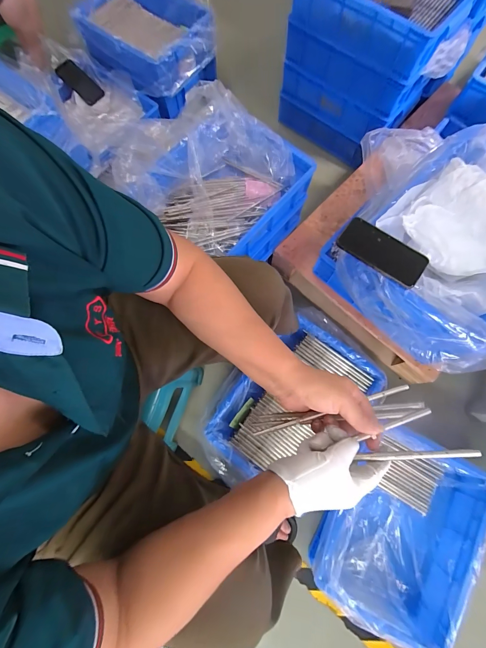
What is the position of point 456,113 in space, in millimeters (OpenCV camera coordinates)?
(602, -593, 806)

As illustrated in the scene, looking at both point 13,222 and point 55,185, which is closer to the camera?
point 13,222

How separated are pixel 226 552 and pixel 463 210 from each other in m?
0.667

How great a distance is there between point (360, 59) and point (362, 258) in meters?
0.652

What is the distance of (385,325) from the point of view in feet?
1.959

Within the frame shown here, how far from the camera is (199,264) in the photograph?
0.365 m

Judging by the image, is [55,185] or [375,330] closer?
[55,185]

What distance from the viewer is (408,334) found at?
571 millimetres

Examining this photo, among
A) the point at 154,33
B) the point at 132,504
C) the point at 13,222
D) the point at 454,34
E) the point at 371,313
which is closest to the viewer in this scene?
the point at 13,222

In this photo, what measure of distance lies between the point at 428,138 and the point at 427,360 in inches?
22.09

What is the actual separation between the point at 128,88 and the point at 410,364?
134.3 cm

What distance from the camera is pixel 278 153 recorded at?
27.07 inches

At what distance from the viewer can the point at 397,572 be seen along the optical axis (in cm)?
72.9

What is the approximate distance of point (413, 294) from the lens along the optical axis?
0.519 meters

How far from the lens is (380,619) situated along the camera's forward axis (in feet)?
2.014

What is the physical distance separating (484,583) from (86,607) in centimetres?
107.2

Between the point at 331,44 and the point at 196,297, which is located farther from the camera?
the point at 331,44

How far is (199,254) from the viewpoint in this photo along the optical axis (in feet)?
1.206

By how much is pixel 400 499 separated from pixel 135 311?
2.730 ft

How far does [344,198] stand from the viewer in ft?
2.909

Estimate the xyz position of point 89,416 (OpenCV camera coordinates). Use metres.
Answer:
(-0.120, 0.072, 0.222)

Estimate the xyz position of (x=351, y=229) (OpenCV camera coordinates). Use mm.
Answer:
(213, -185, 559)

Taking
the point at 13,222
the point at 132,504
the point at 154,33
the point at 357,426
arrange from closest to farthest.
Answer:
the point at 13,222 → the point at 357,426 → the point at 132,504 → the point at 154,33
